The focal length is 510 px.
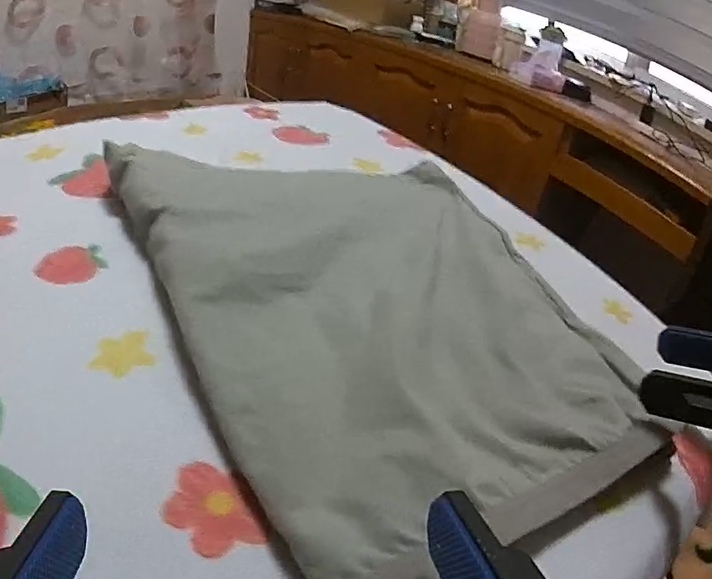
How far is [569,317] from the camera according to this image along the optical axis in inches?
10.41

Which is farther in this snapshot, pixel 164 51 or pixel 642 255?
pixel 164 51

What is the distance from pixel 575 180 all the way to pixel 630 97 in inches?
18.68

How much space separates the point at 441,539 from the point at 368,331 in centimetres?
12.0

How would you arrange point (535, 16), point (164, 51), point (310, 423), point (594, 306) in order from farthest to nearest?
point (164, 51) → point (535, 16) → point (594, 306) → point (310, 423)

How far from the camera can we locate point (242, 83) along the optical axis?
2266mm

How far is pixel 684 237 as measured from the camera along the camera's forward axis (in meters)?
1.096

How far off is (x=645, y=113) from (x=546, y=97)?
0.395 metres

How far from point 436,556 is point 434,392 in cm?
9.1

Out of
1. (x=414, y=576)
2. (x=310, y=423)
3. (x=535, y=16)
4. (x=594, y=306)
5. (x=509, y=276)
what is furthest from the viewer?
(x=535, y=16)

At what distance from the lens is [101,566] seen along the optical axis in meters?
0.119

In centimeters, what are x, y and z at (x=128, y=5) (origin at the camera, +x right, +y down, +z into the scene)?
(-82.6, -117.8, 170.8)

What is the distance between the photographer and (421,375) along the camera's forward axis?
0.208 metres

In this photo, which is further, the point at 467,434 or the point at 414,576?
the point at 467,434

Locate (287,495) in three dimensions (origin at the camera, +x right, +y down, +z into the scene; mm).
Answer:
(-20, 62, 148)

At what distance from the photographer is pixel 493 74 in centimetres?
142.0

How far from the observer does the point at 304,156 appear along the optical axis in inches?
15.51

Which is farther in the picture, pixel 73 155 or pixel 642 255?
pixel 642 255

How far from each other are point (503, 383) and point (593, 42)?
70.92 inches

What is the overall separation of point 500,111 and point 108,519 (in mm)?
1478

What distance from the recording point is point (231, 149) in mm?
379

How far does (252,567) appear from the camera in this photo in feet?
0.437

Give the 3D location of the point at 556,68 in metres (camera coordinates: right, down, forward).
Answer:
(0.652, -0.707, 1.451)
